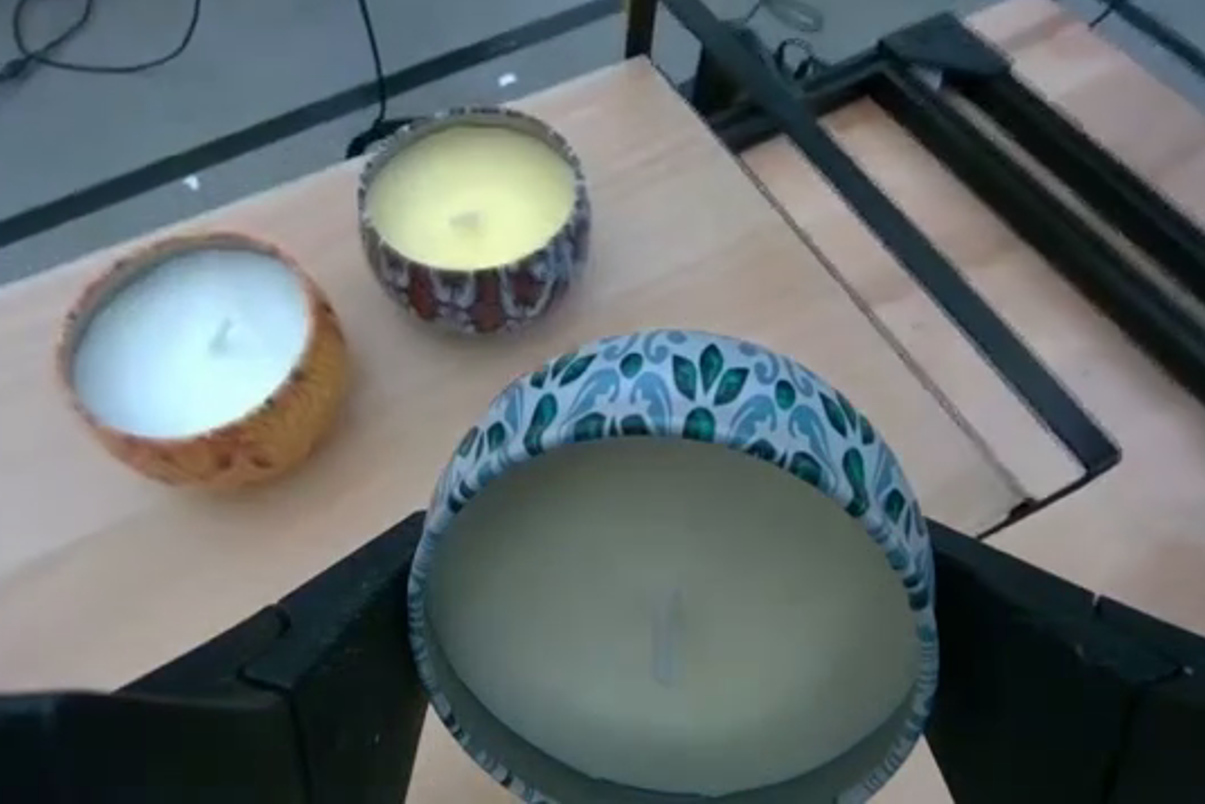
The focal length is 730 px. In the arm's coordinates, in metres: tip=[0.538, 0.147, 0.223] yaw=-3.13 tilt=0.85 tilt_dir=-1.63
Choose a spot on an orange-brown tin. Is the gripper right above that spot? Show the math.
Orange-brown tin: at (203, 359)
Going straight down, the gripper lands at: (652, 532)
Error right in the image ≈ -0.091 m
Error up in the image ≈ 0.050 m
Image right, in the arm's axes = (cos(yaw), sin(yaw)) = (cos(-3.13), sin(-3.13)) = (-1.000, -0.012)
Image up, in the arm's axes = (-sin(yaw), cos(yaw)) = (0.012, -1.000)
Move = error right * image right + error up * image up = -0.091 * (-1.000, -0.012) + 0.050 * (0.012, -1.000) = (0.092, -0.049) m
New position = tip + move = (0.538, 0.147) + (0.092, -0.049) = (0.630, 0.098) m
Distance to move = sqrt(0.092^2 + (-0.049)^2) = 0.104 m
Lined up (within 0.02 m)? 0.104 >= 0.02, so no
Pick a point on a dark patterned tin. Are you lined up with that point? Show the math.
Dark patterned tin: at (471, 210)
Going straight down, the gripper lands at: (652, 532)
Error right in the image ≈ -0.036 m
Error up in the image ≈ 0.096 m
Image right, in the arm's axes = (cos(yaw), sin(yaw)) = (cos(-3.13), sin(-3.13)) = (-1.000, -0.012)
Image up, in the arm's axes = (-sin(yaw), cos(yaw)) = (0.012, -1.000)
Move = error right * image right + error up * image up = -0.036 * (-1.000, -0.012) + 0.096 * (0.012, -1.000) = (0.037, -0.096) m
New position = tip + move = (0.538, 0.147) + (0.037, -0.096) = (0.575, 0.051) m
Distance to move = sqrt(0.037^2 + (-0.096)^2) = 0.103 m
Lined up (within 0.02 m)? 0.103 >= 0.02, so no
